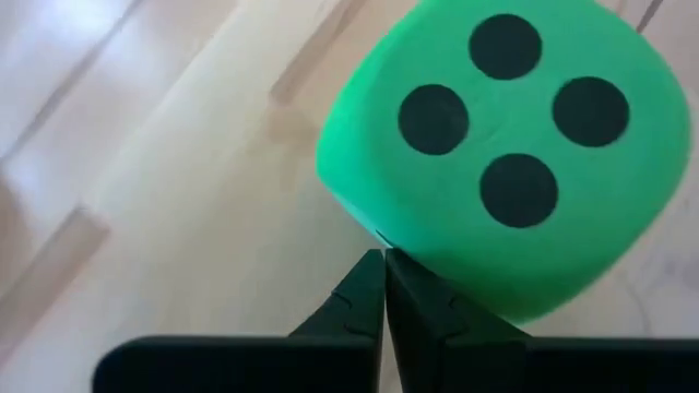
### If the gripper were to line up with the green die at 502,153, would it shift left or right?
Should be right.

